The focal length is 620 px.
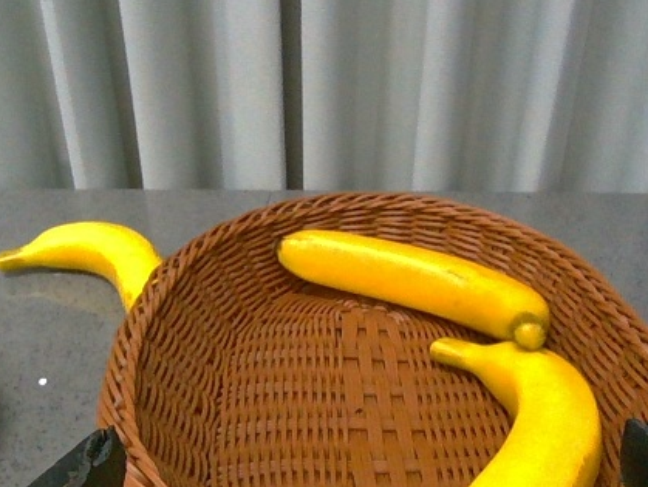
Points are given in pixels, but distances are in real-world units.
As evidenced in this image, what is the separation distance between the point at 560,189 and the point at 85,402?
0.548 m

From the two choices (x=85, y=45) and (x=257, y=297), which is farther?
(x=85, y=45)

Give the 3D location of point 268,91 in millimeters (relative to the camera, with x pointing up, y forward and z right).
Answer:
(147, 617, -55)

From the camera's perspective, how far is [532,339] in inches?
12.46

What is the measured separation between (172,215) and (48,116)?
192 mm

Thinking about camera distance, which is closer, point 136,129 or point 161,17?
point 161,17

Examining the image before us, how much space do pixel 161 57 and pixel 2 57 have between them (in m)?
0.162

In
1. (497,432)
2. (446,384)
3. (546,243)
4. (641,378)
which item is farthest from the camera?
(546,243)

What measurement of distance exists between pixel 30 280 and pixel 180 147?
0.232 m

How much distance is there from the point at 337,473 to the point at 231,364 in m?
0.101

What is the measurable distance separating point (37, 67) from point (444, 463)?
56.5cm

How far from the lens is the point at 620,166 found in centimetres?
67.7

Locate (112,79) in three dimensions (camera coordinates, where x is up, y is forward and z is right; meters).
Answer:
(0.165, 0.630, -0.214)

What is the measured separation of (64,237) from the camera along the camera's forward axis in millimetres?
469

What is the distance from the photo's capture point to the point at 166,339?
312 mm

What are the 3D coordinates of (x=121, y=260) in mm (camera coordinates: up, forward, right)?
(-12, 430, -143)

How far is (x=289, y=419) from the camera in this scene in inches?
12.36

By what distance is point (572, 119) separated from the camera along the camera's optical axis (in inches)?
25.86

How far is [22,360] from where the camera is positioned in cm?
37.5

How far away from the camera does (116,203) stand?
0.619m

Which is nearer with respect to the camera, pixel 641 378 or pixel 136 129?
pixel 641 378

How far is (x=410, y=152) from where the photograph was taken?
2.196 ft

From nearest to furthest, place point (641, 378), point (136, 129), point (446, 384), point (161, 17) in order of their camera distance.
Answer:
1. point (641, 378)
2. point (446, 384)
3. point (161, 17)
4. point (136, 129)
